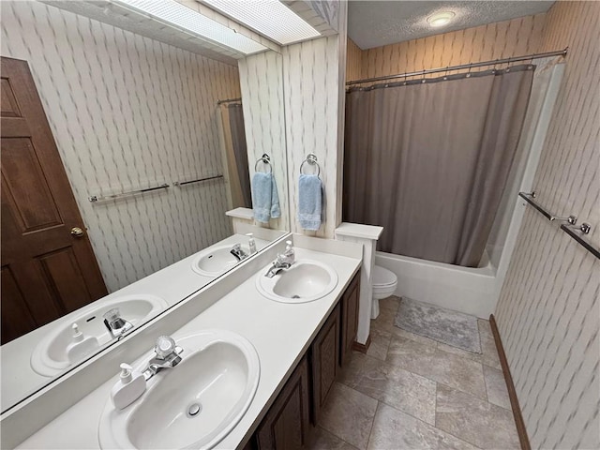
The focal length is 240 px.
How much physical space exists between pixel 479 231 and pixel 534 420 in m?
1.28

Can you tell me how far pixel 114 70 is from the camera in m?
0.75

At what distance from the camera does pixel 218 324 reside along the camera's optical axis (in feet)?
3.31

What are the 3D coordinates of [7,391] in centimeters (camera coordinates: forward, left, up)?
(60, 72, -41)

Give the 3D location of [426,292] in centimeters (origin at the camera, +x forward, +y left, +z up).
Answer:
(231, -119, -64)

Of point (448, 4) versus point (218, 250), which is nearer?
point (218, 250)

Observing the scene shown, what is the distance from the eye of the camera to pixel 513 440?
1282 mm

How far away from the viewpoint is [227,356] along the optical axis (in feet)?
2.98

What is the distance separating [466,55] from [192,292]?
3.11 m

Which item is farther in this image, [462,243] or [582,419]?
[462,243]

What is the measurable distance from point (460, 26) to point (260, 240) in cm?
266

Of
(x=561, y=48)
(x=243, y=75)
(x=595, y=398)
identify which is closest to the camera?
(x=595, y=398)

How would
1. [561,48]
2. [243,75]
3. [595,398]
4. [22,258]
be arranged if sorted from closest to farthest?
[22,258], [595,398], [243,75], [561,48]

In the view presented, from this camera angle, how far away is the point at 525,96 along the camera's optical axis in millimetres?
1647

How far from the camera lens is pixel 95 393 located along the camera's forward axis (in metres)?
0.73

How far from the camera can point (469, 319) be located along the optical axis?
6.95 feet

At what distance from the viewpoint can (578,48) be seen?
1.33 metres

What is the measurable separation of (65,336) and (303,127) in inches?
53.5

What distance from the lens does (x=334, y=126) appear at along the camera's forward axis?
1.36 meters

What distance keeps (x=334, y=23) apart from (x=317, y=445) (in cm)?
213

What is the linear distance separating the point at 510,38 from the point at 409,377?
9.70 ft

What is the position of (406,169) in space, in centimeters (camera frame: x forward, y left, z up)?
(215, -94, 49)

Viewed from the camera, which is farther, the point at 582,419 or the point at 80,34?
the point at 582,419
